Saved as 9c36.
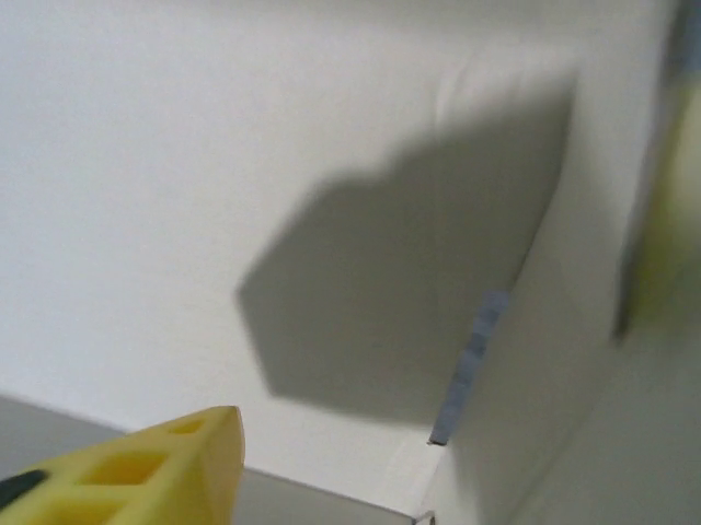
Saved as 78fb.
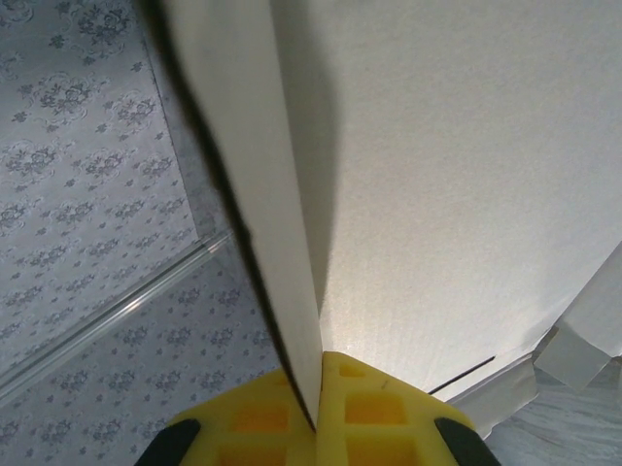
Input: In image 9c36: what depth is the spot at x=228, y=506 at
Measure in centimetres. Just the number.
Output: 8.1
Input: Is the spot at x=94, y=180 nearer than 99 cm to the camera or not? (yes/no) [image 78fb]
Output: yes
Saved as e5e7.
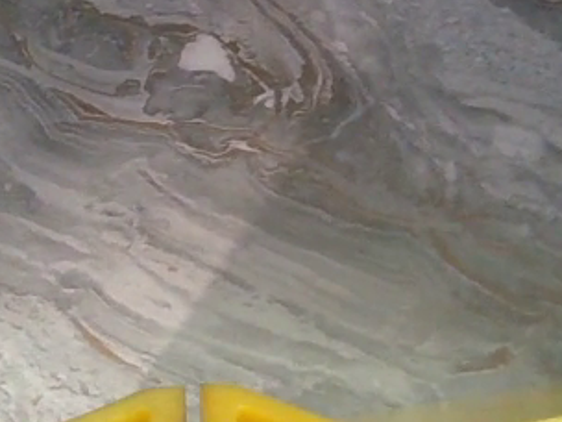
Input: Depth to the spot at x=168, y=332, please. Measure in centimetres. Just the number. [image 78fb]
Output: 78.6
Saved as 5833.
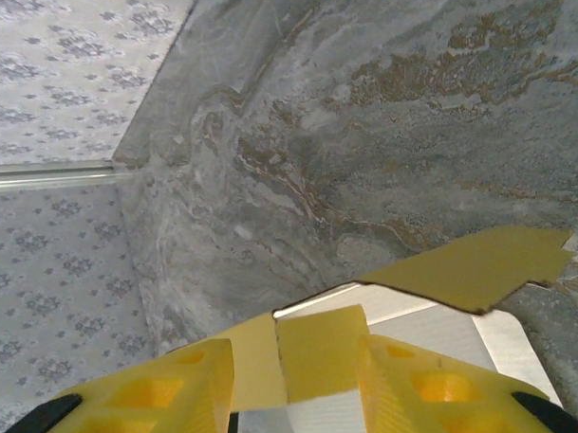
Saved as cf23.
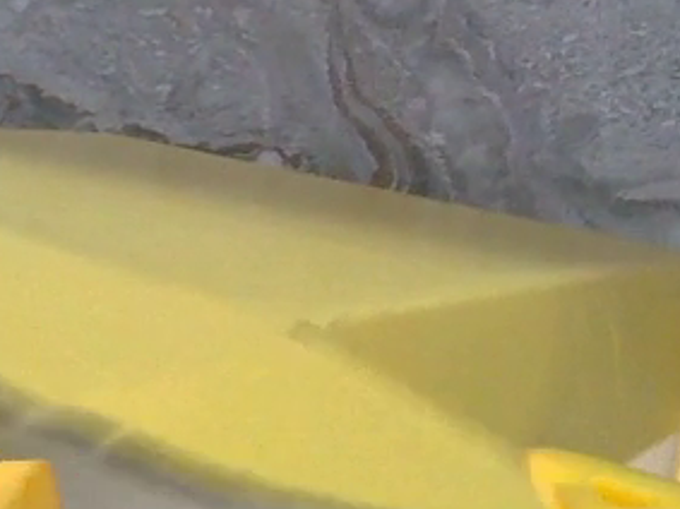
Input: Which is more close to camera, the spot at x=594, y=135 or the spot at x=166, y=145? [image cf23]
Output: spot at x=594, y=135
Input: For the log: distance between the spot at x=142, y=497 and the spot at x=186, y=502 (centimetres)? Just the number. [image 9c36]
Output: 0.7
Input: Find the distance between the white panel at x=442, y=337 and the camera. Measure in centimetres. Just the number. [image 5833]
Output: 22.4
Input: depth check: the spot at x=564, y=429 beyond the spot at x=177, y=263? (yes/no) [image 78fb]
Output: no
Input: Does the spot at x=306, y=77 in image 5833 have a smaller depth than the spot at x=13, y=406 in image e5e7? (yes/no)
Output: no
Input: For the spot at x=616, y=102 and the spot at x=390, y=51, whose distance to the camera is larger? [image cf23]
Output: spot at x=390, y=51
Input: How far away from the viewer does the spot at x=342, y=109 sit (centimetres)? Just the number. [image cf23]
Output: 29.7
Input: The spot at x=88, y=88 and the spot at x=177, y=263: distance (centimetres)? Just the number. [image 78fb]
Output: 47.9
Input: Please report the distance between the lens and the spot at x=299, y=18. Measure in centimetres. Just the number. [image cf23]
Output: 32.5
